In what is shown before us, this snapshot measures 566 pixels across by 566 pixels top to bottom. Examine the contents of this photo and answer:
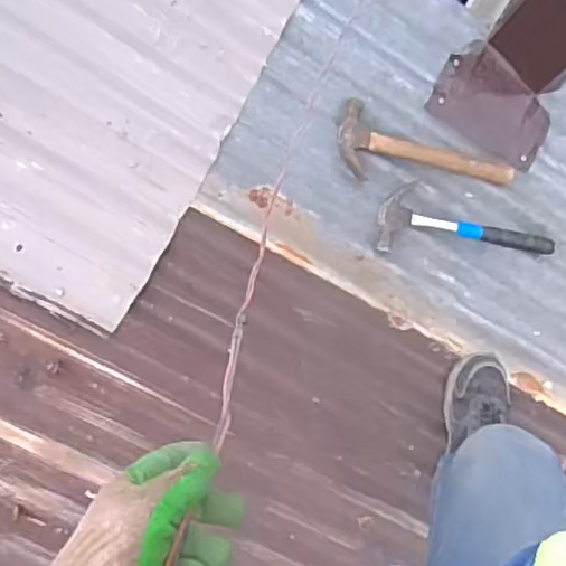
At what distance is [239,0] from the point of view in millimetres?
1152

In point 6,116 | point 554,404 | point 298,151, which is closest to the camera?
point 6,116

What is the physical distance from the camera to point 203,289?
116.2 cm

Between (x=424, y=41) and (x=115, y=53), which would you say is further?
(x=424, y=41)

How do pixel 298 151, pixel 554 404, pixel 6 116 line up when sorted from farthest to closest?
pixel 554 404 → pixel 298 151 → pixel 6 116

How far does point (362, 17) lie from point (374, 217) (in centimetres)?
34.2

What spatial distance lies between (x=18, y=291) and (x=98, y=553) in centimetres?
73.6

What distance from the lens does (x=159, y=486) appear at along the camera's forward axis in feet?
1.512

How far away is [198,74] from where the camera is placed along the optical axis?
114.1cm

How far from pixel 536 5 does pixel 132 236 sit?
755 millimetres

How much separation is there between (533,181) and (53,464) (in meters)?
0.975

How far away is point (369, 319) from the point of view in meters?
1.237

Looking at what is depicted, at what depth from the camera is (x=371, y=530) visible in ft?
4.094

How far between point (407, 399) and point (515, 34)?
2.195 ft

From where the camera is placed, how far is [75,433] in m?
1.109

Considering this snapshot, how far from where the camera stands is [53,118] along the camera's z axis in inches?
42.39

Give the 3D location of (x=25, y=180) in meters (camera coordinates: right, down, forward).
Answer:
(-0.398, -0.158, 1.060)

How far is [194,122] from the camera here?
3.718ft

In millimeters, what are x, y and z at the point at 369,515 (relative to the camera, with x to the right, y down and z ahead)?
(154, 414, 1248)

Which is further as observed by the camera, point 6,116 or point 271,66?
point 271,66

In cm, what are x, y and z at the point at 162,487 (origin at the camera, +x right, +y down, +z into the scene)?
(-8.0, 13.6, 45.9)

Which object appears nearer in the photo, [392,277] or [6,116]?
[6,116]

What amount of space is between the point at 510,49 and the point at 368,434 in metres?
0.731
